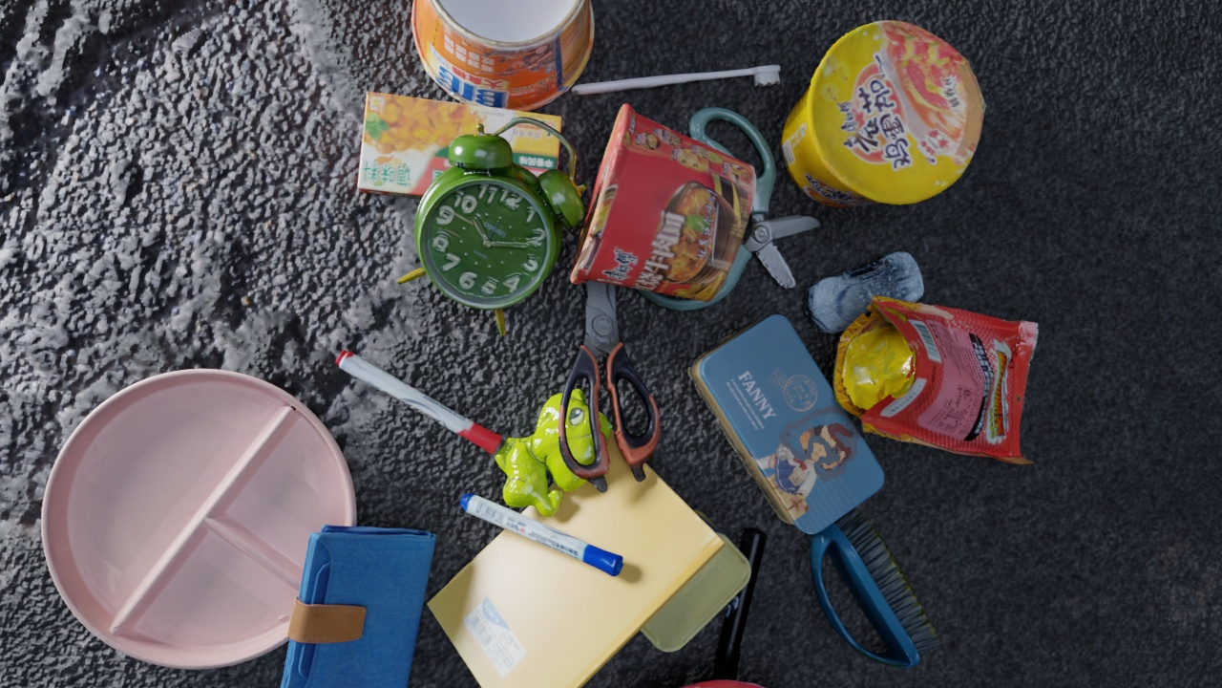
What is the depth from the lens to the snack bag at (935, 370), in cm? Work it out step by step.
Edges: (836, 359), (1025, 392)
True size across the view ~ 15.8 cm
Size in the image = sqrt((1025 - 836)**2 + (392 - 359)**2) = 192 px
Focal length ~ 880 px
Distance from the camera = focal length * true size / size in the image = 880 * 15.8 / 192 = 72.4 cm
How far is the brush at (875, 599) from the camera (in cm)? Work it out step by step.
Edges: (825, 528), (907, 667)
True size across the view ~ 13.5 cm
Size in the image = sqrt((907 - 825)**2 + (667 - 528)**2) = 161 px
Distance from the camera = focal length * true size / size in the image = 880 * 13.5 / 161 = 73.8 cm
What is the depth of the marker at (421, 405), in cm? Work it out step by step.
Edges: (338, 354), (499, 447)
True size across the view ~ 15.0 cm
Size in the image = sqrt((499 - 338)**2 + (447 - 354)**2) = 186 px
Distance from the camera = focal length * true size / size in the image = 880 * 15.0 / 186 = 71.0 cm
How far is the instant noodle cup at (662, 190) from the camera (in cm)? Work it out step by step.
Edges: (628, 104), (572, 283)
True size across the view ~ 14.2 cm
Size in the image = sqrt((628 - 572)**2 + (283 - 104)**2) = 188 px
Distance from the camera = focal length * true size / size in the image = 880 * 14.2 / 188 = 66.5 cm
